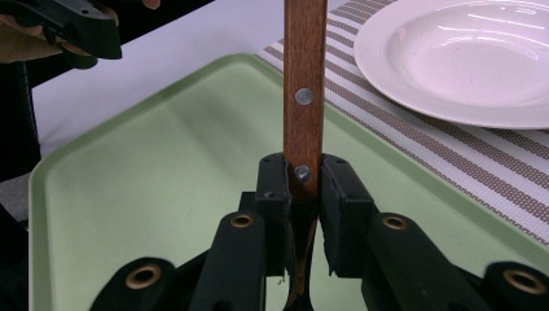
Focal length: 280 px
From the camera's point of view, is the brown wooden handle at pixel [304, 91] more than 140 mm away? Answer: no
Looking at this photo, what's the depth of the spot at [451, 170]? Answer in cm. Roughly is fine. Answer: 20 cm
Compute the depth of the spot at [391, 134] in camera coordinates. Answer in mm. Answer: 232 mm
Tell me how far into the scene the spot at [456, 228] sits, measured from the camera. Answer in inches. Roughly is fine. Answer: 7 in
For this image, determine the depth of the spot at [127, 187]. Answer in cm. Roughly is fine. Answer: 26 cm
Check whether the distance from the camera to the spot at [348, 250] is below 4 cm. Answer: no
